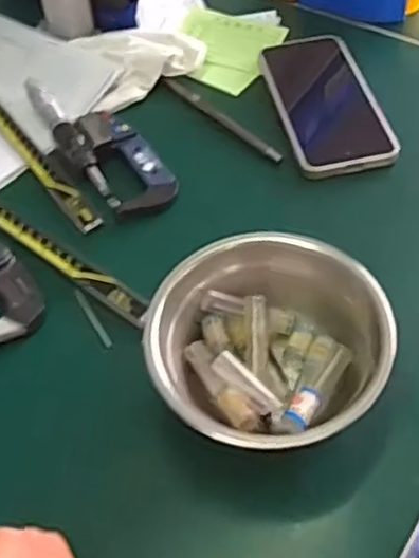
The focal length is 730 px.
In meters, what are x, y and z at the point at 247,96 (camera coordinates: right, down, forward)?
(0.031, -0.151, 0.578)

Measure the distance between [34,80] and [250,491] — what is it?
1.223 feet

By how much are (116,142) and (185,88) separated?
8.5 centimetres

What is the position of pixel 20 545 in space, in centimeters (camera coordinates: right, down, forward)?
(-7.9, 10.9, 32.7)

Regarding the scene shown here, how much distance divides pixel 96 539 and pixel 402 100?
15.03 inches

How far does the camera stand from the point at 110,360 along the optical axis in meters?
0.455

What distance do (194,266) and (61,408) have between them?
11.7cm

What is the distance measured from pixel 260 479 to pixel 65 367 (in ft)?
0.438

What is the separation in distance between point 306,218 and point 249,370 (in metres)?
0.140

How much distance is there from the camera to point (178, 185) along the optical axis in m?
0.523

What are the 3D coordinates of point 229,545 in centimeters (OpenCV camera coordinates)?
(1.0, 13.3, 40.0)

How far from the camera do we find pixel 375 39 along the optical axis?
62.4 cm

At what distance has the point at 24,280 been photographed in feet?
1.559

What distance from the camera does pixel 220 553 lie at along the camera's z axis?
39.9cm

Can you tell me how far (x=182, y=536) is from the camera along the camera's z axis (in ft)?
1.338

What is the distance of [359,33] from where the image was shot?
62.9cm

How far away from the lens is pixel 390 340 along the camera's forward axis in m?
0.386

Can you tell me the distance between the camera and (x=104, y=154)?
0.540 meters
